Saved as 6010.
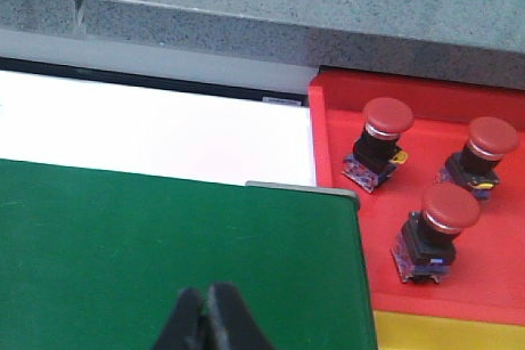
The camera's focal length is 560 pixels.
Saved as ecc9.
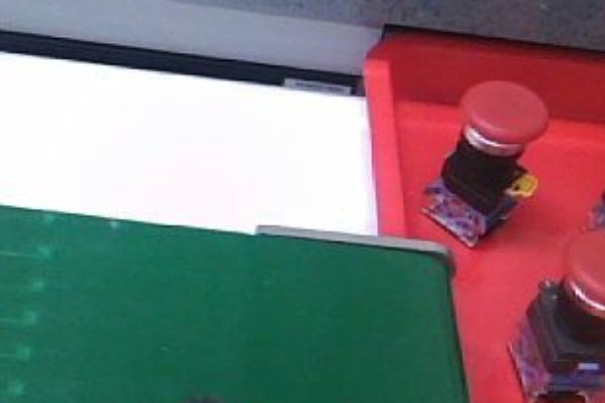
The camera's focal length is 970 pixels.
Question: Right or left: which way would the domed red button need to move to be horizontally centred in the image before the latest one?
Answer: left

